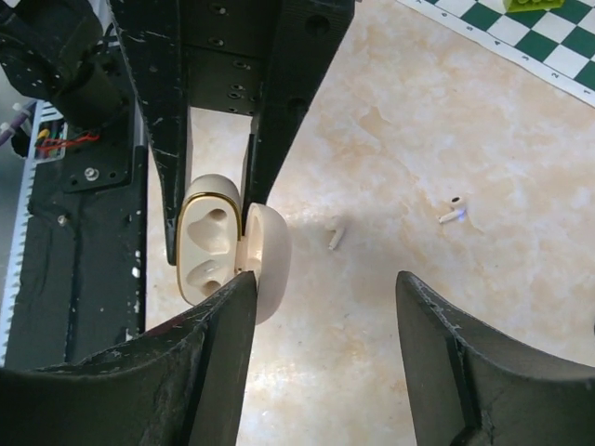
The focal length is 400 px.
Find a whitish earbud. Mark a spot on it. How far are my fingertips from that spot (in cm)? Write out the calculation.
Where the fingertips would meet: pixel (326, 281), depth ≈ 14.9 cm
Whitish earbud: pixel (456, 203), depth ≈ 36.6 cm
Forward = object depth - fingertip depth = 36.6 - 14.9 = 21.7 cm
Right of the fingertips ≈ 11.2 cm
Down from the fingertips ≈ -4.0 cm
Total distance = √(forward² + right² + down²) = √(21.7² + 11.2² + (-4.0)²) = 24.7 cm
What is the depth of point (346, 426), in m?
0.312
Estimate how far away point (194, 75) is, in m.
0.170
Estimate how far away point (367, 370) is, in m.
0.328
